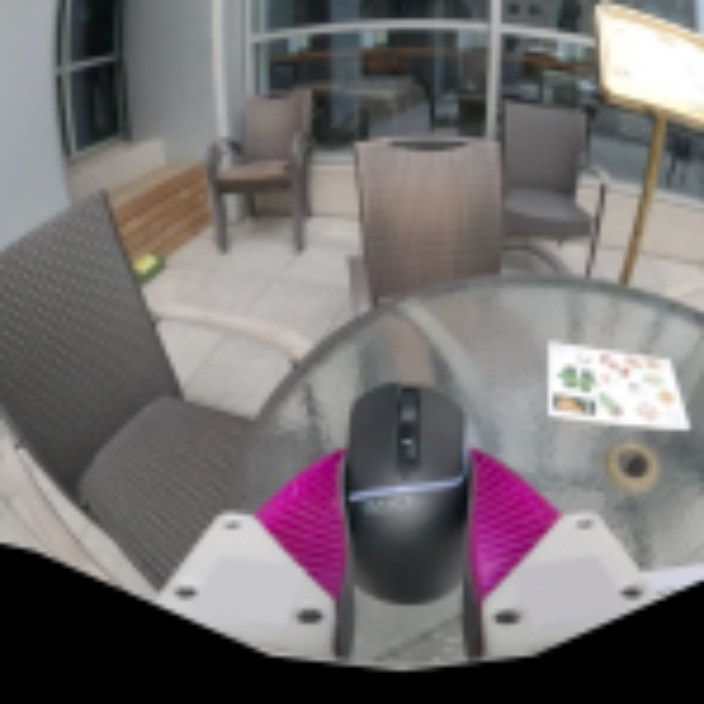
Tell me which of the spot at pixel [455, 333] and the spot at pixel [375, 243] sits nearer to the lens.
The spot at pixel [455, 333]
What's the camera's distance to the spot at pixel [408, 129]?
About 8.6 feet
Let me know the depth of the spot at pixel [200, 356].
About 5.9 feet
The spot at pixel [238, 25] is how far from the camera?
About 7.2 feet
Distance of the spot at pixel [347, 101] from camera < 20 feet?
Yes
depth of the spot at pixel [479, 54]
About 6.9 feet
